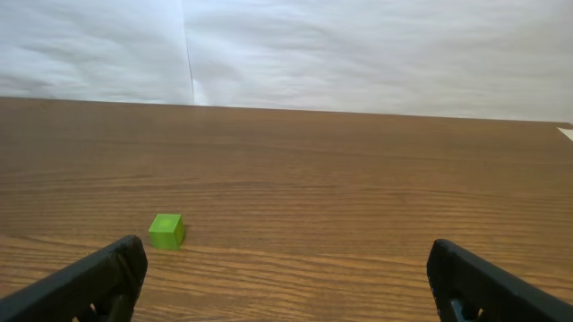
Tell me the sideways offset of the small green plastic cube relative to the end effector.
left 4.9 inches
